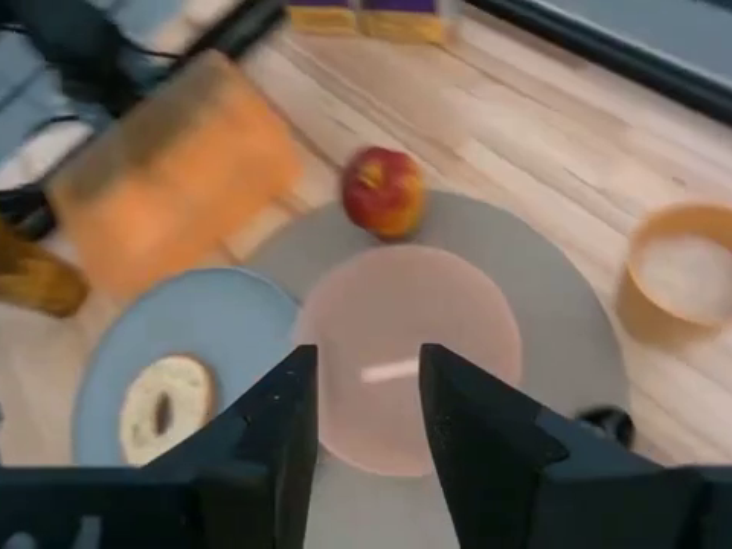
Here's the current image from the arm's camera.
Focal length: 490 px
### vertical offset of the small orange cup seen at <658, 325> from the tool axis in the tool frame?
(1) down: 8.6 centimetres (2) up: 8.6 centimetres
(1)

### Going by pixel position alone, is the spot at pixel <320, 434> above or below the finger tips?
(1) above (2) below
(2)

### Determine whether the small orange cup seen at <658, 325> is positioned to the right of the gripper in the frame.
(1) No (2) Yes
(2)

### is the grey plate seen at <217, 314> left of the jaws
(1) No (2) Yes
(2)

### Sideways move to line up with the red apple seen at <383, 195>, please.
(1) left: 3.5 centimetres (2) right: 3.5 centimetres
(2)

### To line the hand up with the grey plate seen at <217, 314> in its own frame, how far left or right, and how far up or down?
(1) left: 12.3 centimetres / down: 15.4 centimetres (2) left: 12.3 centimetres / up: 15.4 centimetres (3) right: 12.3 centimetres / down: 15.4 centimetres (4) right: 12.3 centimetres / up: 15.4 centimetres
(1)

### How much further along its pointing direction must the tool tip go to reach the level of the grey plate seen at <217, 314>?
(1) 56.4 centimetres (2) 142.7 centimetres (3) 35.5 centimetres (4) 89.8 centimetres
(3)

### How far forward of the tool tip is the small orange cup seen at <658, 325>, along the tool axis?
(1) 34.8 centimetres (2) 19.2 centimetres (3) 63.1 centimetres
(2)

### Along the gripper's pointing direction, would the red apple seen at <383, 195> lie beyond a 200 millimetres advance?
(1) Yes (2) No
(1)

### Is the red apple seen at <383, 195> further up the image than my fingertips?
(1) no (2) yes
(2)

